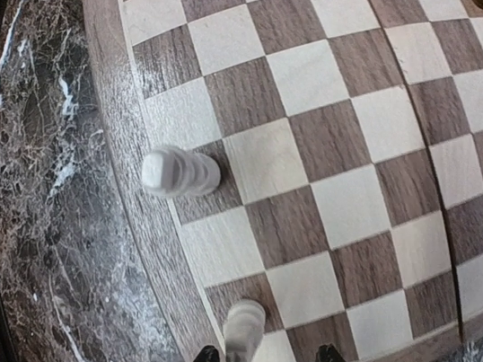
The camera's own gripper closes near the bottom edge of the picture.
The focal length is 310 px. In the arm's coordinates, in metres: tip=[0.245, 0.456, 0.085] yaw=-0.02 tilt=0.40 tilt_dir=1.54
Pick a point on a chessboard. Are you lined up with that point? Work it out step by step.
Chessboard: at (372, 212)
Going straight down, the gripper lands at: (268, 312)
Error right in the picture ≈ 0.046 m
Error up in the picture ≈ 0.046 m
Picture right, in the arm's axes = (cos(yaw), sin(yaw)) = (cos(-0.02), sin(-0.02)) = (1.000, -0.020)
Picture up, in the arm's axes = (-sin(yaw), cos(yaw)) = (0.020, 1.000)
Move = error right × picture right + error up × picture up = 0.046 × (1.000, -0.020) + 0.046 × (0.020, 1.000) = (0.047, 0.045) m
Goal = tip + move = (0.245, 0.456) + (0.047, 0.045) = (0.292, 0.501) m
Length of the move = √(0.047² + 0.045²) = 0.065 m
Lined up (within 0.02 m)? 0.065 ≥ 0.02, so no
